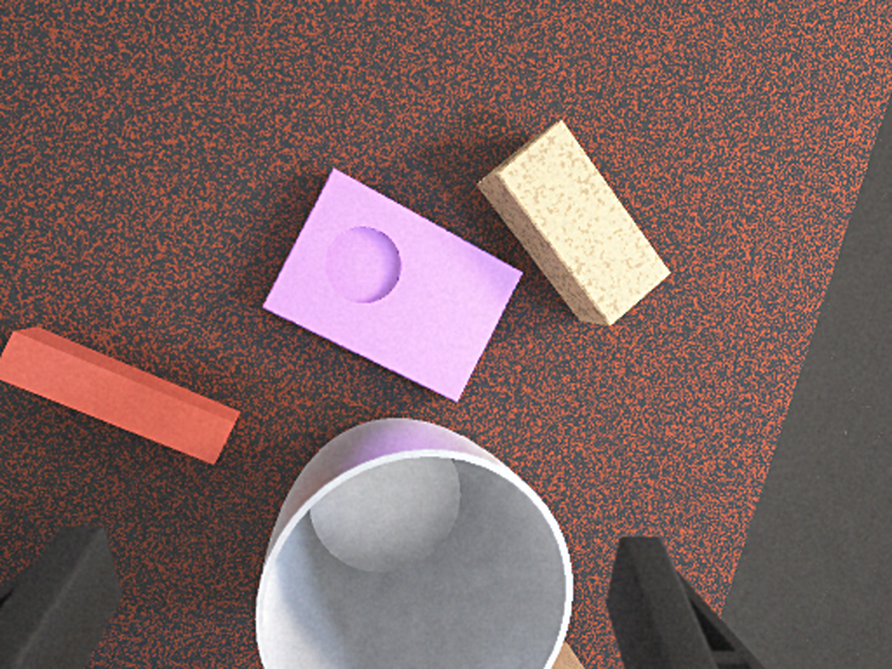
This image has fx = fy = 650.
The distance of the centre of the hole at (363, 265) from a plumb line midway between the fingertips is 57 mm.
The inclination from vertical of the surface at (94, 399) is 90 deg.
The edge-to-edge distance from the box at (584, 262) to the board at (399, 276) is 10 mm.
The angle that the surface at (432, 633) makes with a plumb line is 8 deg.
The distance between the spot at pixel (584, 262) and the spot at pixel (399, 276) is 71 mm.
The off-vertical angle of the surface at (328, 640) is 6 deg.
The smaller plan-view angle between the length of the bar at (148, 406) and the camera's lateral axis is 26 deg.
